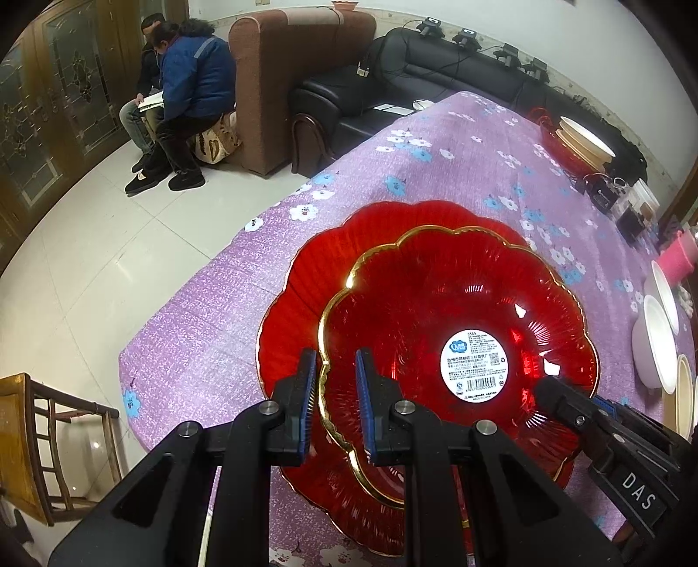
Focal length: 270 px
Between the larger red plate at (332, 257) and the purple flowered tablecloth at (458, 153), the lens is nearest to the larger red plate.
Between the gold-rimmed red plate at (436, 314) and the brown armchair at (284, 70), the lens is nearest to the gold-rimmed red plate.
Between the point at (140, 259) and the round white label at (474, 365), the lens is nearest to the round white label at (474, 365).
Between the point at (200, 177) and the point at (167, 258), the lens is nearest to the point at (167, 258).
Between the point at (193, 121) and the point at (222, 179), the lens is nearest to the point at (193, 121).
